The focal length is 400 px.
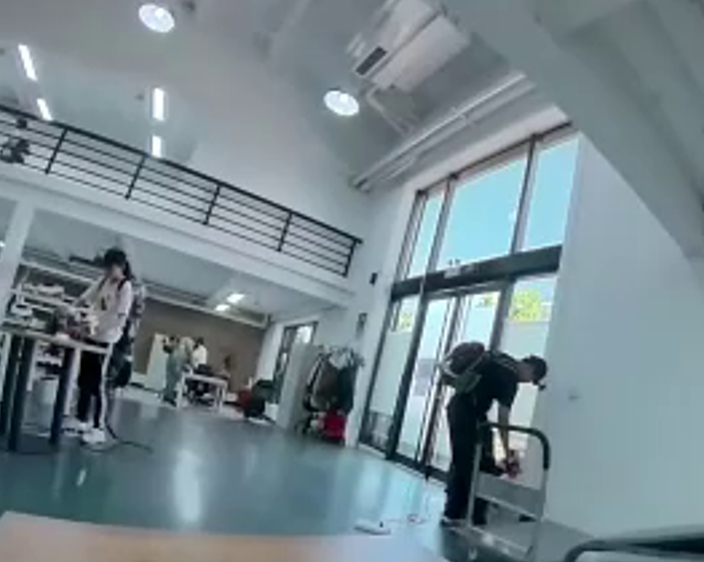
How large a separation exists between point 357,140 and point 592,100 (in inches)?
233.92

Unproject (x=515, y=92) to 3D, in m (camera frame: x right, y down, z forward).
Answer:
(1.724, -2.228, 4.310)

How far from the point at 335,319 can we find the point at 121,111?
506.7cm

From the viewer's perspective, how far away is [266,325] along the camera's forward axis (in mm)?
8816

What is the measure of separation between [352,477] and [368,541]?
3271mm

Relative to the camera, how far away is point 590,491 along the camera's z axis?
2344mm

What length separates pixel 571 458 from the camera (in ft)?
8.518

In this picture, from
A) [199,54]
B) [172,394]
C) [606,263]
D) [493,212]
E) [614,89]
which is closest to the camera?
[614,89]

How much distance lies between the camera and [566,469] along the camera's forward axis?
8.524 feet

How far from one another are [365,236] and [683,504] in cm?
631.3

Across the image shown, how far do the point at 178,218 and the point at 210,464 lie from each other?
4033 mm

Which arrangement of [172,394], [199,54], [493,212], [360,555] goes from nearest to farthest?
[360,555]
[493,212]
[199,54]
[172,394]

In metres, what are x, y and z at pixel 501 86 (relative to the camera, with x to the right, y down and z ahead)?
(1.558, -2.257, 4.299)

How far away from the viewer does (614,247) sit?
9.781 feet

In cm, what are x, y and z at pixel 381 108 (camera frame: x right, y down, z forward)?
(35.7, -257.2, 605.7)

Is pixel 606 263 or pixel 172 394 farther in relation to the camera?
pixel 172 394

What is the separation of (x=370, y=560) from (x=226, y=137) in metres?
6.907

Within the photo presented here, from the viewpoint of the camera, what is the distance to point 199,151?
662.1cm

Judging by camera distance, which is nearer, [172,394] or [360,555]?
[360,555]

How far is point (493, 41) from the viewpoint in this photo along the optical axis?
1.611m

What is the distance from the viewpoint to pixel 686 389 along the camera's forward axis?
2.014 m

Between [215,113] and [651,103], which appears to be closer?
[651,103]

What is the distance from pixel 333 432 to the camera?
5.760 metres
